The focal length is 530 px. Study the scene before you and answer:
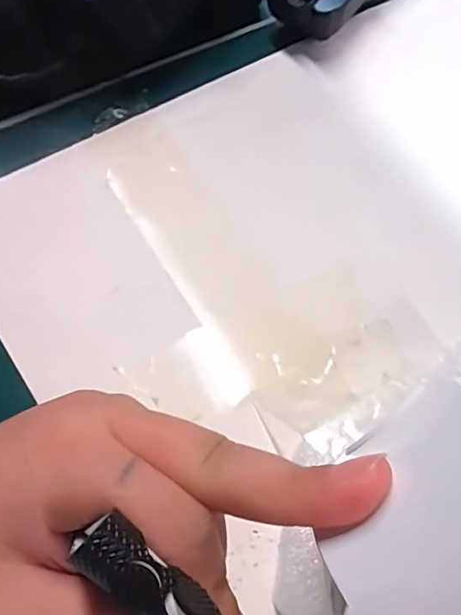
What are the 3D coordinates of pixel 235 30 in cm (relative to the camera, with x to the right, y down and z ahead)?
(0.3, -16.7, 36.4)

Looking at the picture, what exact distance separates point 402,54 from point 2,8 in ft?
0.754

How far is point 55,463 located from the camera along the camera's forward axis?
0.393ft

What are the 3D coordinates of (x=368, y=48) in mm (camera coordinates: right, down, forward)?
(84, -153, 354)

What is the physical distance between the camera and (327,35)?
35.2 cm

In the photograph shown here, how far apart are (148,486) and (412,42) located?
33.6 cm

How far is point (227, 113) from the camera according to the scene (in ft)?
1.111

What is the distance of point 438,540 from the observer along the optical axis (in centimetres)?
10.1

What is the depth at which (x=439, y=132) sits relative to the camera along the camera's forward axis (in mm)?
351

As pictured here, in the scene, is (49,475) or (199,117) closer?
(49,475)

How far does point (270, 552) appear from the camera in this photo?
8.32 inches

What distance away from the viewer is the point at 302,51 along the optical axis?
35.5 centimetres

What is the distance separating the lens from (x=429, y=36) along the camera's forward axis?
357 millimetres

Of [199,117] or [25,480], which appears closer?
[25,480]

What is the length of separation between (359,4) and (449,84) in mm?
73

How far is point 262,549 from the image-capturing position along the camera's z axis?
0.212 meters

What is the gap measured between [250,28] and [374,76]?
84 millimetres

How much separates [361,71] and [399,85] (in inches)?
0.98

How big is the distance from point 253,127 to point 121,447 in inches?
10.33

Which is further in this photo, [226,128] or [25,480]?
[226,128]

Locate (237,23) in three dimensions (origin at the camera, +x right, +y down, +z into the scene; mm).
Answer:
(5, -172, 365)
